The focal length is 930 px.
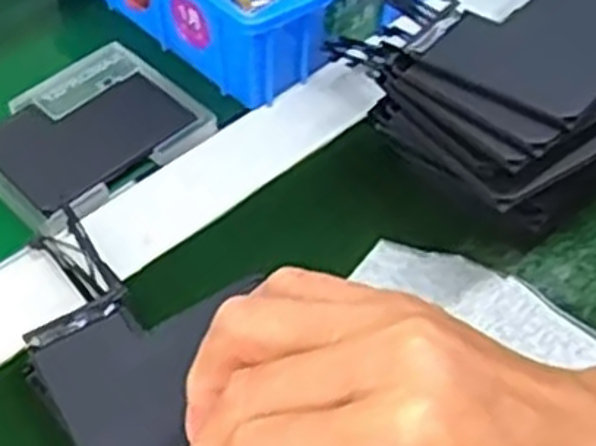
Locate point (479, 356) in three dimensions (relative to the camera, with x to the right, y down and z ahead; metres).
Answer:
(0.045, 0.033, 0.249)

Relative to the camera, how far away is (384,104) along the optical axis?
15.21 inches

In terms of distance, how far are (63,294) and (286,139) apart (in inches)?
5.98

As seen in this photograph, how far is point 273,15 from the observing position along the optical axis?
40.8 centimetres

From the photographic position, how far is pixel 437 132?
0.370 meters

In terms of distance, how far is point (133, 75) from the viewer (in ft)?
1.492

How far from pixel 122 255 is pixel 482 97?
214 mm

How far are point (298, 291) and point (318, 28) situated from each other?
0.662 ft

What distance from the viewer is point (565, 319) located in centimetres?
38.0

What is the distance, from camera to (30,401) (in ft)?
1.130

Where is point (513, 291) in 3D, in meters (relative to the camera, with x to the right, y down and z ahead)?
(0.083, 0.026, 0.389)

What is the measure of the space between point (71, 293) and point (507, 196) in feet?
0.566

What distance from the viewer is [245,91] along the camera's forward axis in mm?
444

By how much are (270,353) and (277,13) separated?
0.194 meters

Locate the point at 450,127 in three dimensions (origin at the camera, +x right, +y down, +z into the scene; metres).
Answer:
(0.057, -0.037, 0.364)

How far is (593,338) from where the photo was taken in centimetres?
37.5

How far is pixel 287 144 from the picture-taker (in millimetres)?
472

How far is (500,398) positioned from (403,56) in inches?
6.73
